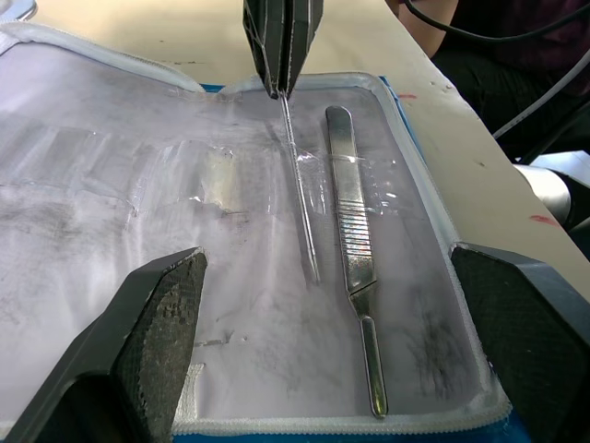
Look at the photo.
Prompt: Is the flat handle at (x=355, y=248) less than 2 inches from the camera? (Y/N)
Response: N

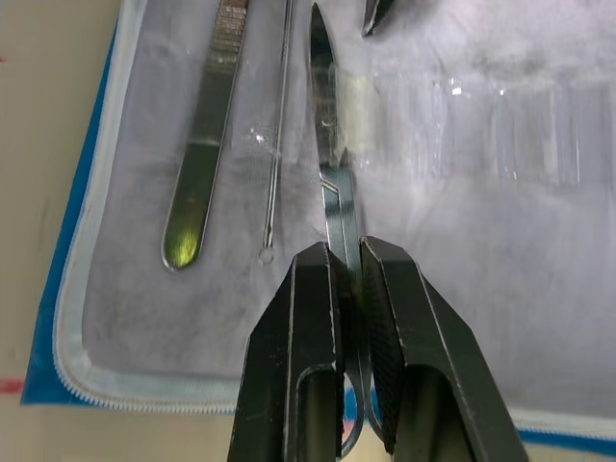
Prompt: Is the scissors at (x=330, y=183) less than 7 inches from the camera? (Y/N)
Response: Y

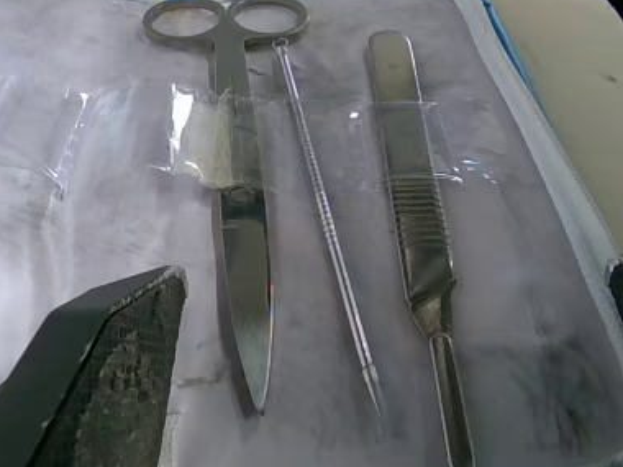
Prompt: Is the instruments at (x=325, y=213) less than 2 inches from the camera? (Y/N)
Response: N

